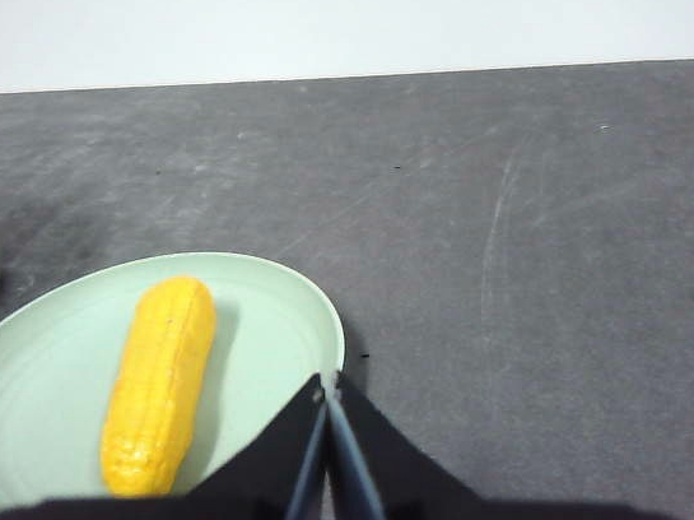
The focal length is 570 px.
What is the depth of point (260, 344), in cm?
32.0
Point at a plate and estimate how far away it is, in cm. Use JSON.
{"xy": [10, 425], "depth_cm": 28.7}
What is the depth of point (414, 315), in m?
0.337
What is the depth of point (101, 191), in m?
0.526
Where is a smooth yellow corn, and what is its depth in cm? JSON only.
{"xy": [147, 437], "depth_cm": 23.3}
